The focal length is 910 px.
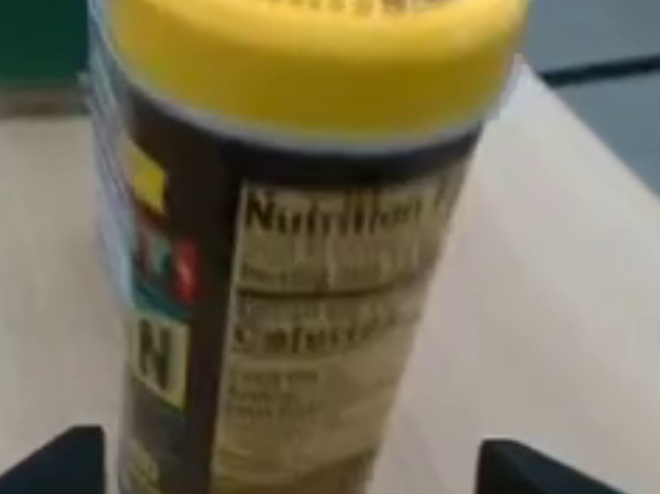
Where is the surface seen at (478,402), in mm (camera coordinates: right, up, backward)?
(32, -34, -202)

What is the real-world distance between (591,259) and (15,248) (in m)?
0.146

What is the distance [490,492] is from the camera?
104 millimetres

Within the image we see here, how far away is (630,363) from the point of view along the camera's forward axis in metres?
0.218

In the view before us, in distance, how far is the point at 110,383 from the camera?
0.621 feet

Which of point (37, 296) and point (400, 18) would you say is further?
point (37, 296)

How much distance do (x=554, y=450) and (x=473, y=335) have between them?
0.034 meters

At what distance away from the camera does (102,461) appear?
0.304 ft

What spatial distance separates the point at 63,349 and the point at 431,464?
0.270 ft

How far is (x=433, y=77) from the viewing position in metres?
0.096

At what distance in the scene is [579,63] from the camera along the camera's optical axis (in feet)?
7.365

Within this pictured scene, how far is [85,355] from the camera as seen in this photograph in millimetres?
194

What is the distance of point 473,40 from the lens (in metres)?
0.097

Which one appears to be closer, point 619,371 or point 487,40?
point 487,40

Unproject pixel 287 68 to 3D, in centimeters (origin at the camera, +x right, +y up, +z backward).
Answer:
(-0.4, 1.8, -9.3)

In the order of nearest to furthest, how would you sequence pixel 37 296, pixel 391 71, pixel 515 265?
pixel 391 71 < pixel 37 296 < pixel 515 265

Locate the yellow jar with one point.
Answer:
(299, 231)

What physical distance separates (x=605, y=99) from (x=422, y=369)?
2.039 m
